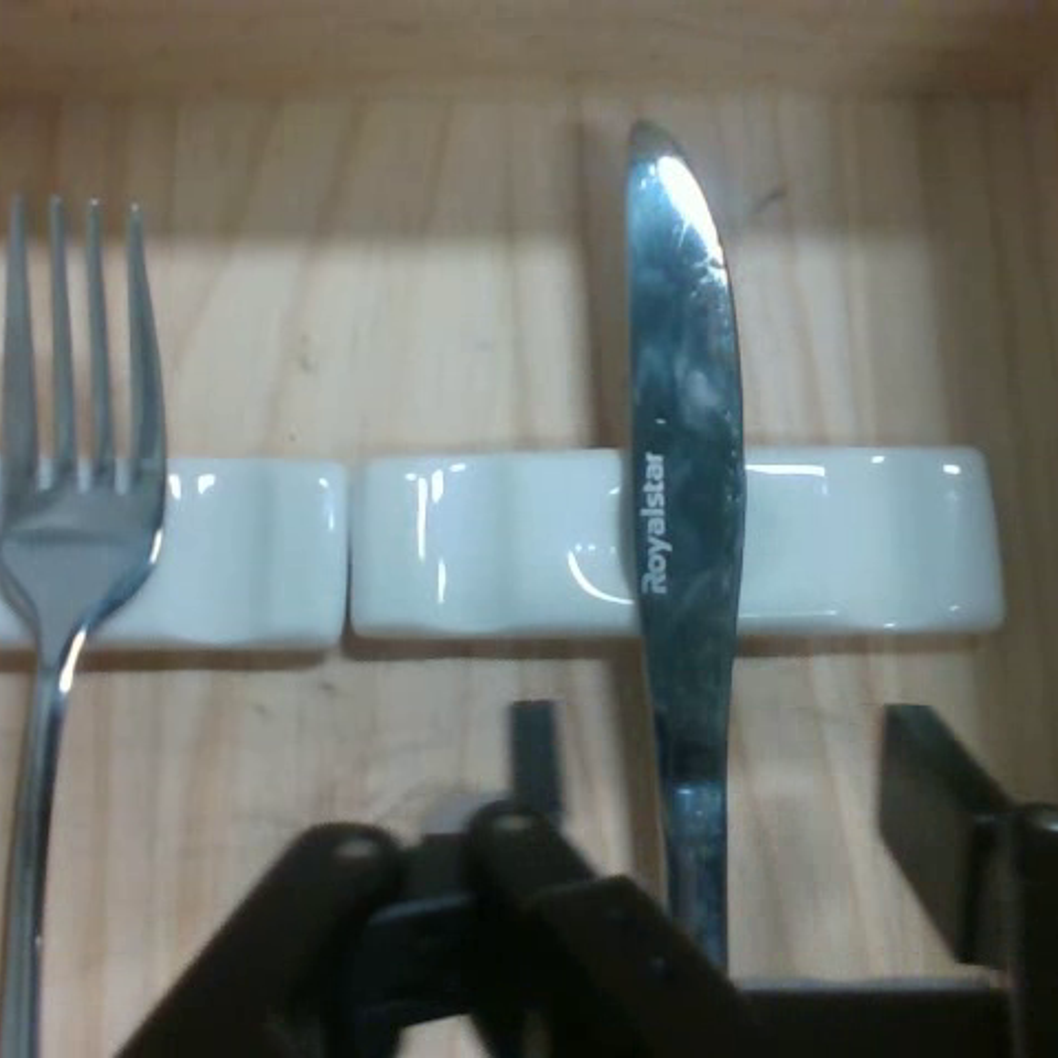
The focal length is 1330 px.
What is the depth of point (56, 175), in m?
0.24
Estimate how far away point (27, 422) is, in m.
0.23
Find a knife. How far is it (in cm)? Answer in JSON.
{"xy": [684, 508], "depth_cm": 22.1}
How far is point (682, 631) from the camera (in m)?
0.22
